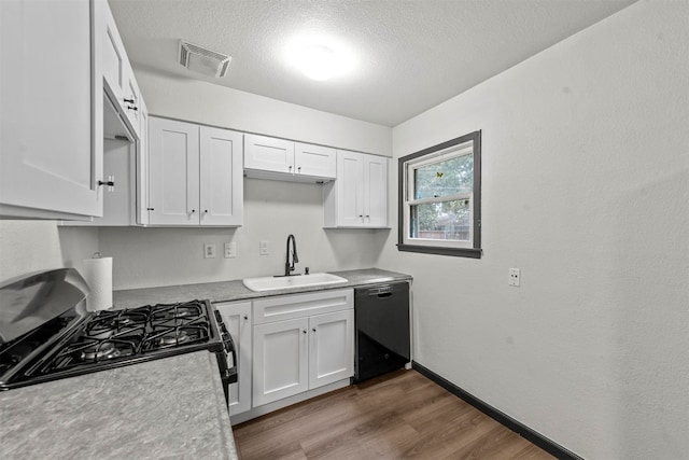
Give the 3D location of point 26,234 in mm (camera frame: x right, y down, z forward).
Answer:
(-1236, 17, 1137)

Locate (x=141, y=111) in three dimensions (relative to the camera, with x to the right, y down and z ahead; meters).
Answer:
(-1.25, -0.73, 1.81)

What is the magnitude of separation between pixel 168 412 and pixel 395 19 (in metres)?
1.90

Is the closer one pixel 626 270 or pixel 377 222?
pixel 626 270

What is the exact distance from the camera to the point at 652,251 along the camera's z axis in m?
1.38

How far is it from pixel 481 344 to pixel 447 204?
1158 mm

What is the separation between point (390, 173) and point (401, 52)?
4.60 ft

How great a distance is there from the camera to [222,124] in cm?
224

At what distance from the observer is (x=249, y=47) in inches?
70.0

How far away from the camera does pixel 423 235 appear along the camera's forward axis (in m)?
2.83

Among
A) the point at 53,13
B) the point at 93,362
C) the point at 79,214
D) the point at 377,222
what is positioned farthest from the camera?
the point at 377,222

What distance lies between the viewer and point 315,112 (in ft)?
8.78

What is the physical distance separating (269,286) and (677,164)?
2.57 meters

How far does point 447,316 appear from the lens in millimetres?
2447

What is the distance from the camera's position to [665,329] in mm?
1341

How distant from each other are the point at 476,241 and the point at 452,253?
241 mm

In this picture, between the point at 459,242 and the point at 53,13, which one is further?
the point at 459,242

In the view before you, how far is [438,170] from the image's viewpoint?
2.70 m

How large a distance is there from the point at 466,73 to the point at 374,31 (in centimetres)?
83

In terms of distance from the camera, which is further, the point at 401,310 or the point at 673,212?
the point at 401,310

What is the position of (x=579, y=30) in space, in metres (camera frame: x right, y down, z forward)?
(1.31, -1.11, 1.63)

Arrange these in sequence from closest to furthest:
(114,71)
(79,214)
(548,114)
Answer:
1. (79,214)
2. (114,71)
3. (548,114)

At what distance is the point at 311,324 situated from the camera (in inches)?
89.3
